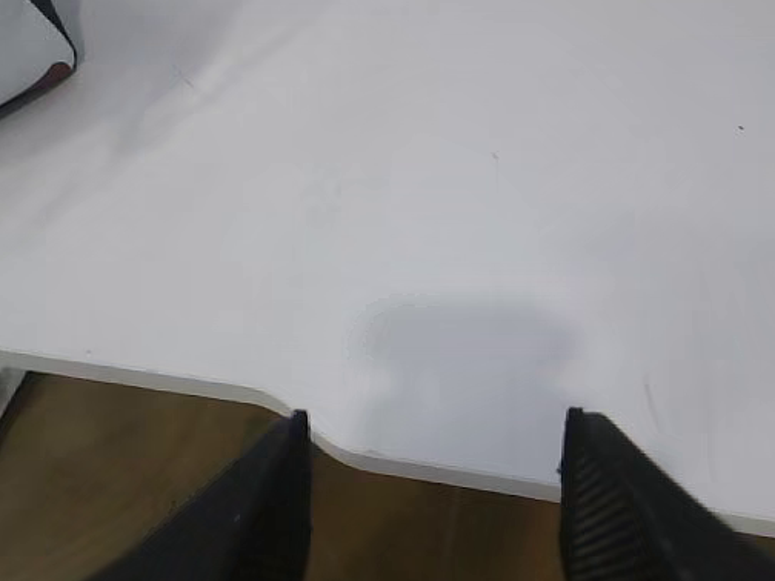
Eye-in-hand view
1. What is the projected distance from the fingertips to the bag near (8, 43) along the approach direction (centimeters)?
About 37 cm.
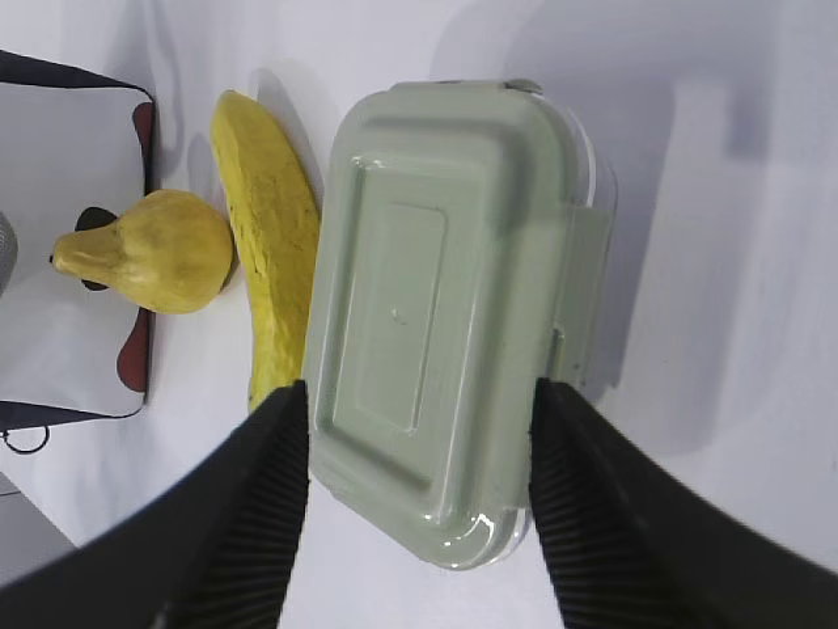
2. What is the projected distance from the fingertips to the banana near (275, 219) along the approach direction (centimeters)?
About 20 cm.
